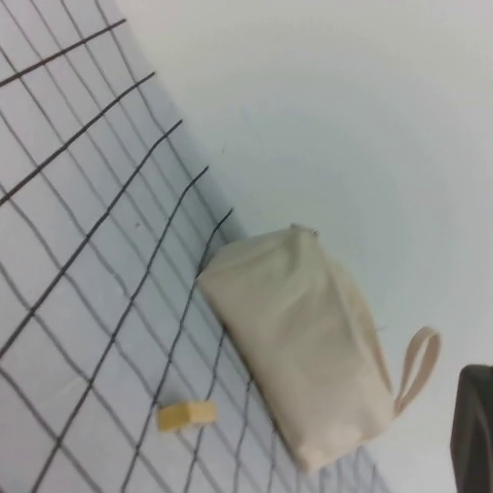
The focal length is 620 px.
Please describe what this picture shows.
The picture shows a beige pouch with a looped strap and a small yellow block lying on a pale surface patterned with dark grid lines.
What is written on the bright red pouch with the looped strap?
The pouch is beige, not red.
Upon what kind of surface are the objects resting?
They are resting on a pale, fabric-like surface with a dark grid pattern.
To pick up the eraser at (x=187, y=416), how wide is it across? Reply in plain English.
The eraser at (x=187, y=416) measures 1.6 centimetres across.
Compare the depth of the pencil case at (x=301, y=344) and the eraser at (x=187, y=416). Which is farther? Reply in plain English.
Out of the pencil case at (x=301, y=344) and the eraser at (x=187, y=416), the one further from the camera is the pencil case.
